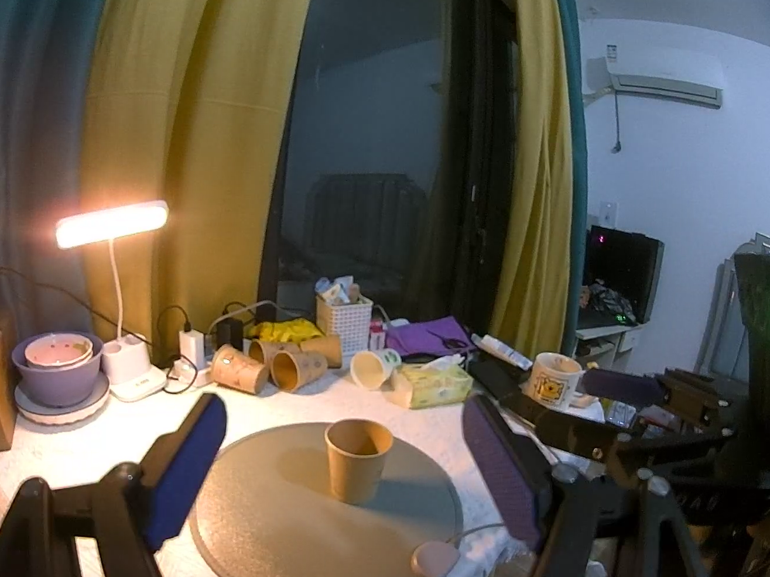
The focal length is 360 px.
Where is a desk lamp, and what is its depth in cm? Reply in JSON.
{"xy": [130, 372], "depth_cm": 52.8}
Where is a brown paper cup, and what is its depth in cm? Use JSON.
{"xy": [234, 370], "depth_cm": 56.8}
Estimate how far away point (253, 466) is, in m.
0.407
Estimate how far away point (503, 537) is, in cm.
30.9
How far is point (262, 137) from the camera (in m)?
0.576
